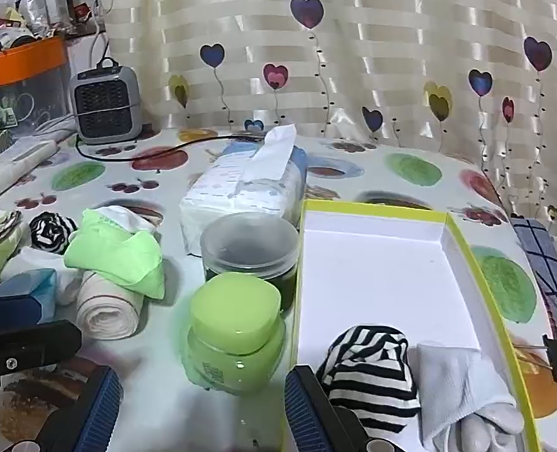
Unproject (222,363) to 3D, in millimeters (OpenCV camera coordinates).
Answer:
(-30, 77, 206)

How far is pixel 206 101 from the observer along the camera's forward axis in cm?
72.7

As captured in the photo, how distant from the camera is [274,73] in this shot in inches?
27.39

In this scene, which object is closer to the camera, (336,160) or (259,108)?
(336,160)

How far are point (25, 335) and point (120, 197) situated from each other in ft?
1.11

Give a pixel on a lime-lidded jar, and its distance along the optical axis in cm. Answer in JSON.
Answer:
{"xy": [235, 334], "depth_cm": 19.6}

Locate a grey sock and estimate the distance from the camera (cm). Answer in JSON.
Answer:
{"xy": [464, 409], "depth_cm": 17.1}

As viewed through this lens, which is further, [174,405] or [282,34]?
[282,34]

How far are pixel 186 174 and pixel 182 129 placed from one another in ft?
0.66

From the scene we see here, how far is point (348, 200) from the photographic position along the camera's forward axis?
0.45 meters

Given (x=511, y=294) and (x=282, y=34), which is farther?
(x=282, y=34)

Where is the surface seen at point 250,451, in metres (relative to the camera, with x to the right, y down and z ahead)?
(-0.011, 0.127, 0.193)

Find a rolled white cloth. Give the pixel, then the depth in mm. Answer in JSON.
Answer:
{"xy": [107, 312], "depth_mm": 242}

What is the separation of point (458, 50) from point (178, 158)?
1.741ft

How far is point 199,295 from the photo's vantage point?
0.712 feet

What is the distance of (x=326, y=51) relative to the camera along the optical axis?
688 mm

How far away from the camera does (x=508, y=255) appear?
0.37m

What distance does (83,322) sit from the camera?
0.780ft

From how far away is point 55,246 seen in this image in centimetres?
32.7

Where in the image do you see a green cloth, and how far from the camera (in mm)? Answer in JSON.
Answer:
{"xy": [120, 255], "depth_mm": 259}

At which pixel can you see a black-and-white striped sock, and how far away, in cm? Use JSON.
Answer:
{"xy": [373, 385], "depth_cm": 19.4}

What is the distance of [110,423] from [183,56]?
72.7 cm
